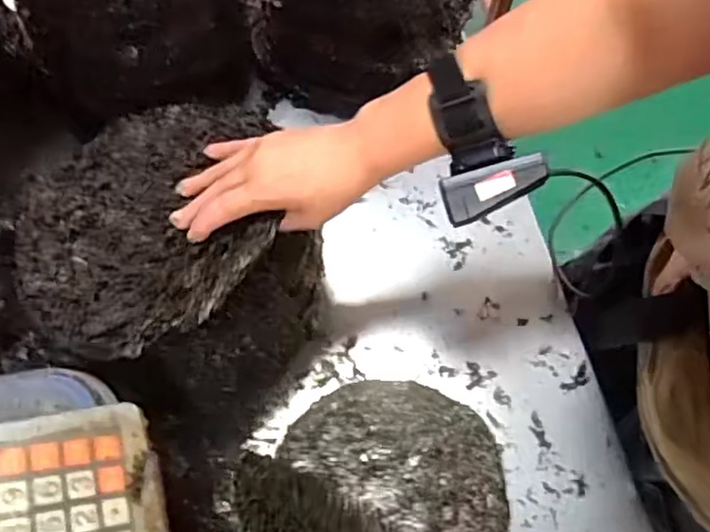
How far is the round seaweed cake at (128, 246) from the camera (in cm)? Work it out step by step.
Edges: (14, 226), (280, 226)
Actual size ≈ 18.9 cm
Size in the image = 280 - 14 = 266 px
Focal length ≈ 650 px
Distance from the camera = focal length * actual size / size in the image = 650 * 18.9 / 266 = 46.2 cm
